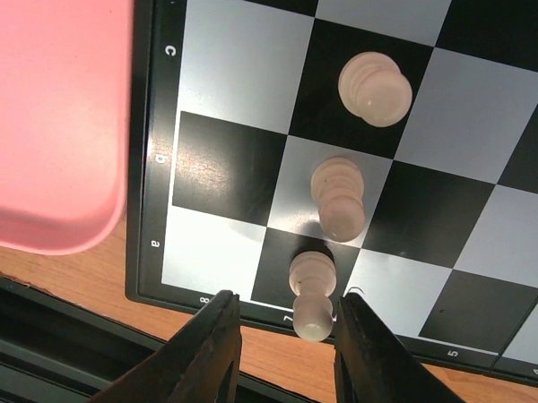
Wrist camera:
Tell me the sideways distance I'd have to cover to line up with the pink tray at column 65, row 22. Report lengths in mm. left: 70
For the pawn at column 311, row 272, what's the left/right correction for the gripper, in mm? right: 6
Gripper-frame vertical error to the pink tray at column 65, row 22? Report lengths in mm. up: 71
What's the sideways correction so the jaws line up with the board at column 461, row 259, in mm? right: 55
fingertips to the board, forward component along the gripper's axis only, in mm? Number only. 22
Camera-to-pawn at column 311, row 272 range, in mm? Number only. 112
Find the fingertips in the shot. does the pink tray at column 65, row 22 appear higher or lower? higher
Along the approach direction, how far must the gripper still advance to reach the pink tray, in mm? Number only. 45
